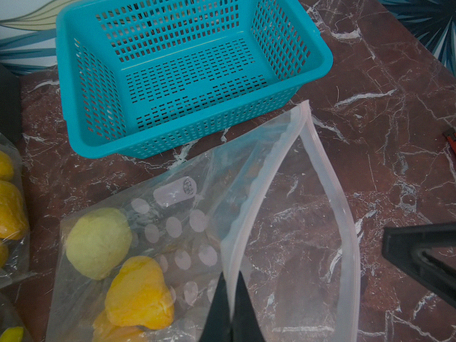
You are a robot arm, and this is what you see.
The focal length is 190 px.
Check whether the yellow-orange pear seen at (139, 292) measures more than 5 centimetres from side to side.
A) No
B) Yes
B) Yes
